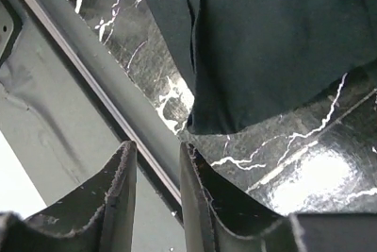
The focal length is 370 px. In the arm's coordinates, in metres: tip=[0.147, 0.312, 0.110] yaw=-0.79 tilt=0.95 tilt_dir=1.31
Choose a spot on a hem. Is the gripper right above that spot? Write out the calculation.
Hem: pixel (270, 95)
Where the gripper would land: (247, 123)
Offset right in the image: about 0.015 m
Offset up in the image: about 0.017 m
Image right, in the arm's axes = (cos(yaw), sin(yaw)) = (cos(-0.79), sin(-0.79)) = (0.704, -0.710)
Image up, in the arm's axes = (-sin(yaw), cos(yaw)) = (0.710, 0.704)
Move = offset right * image right + offset up * image up = 0.015 * (0.704, -0.710) + 0.017 * (0.710, 0.704) = (0.023, 0.001) m
Target = tip + move = (0.147, 0.312) + (0.023, 0.001) = (0.170, 0.313) m
Length of the move = sqrt(0.023^2 + 0.001^2) = 0.023 m
Lined up (within 0.02 m)? 0.023 >= 0.02, so no
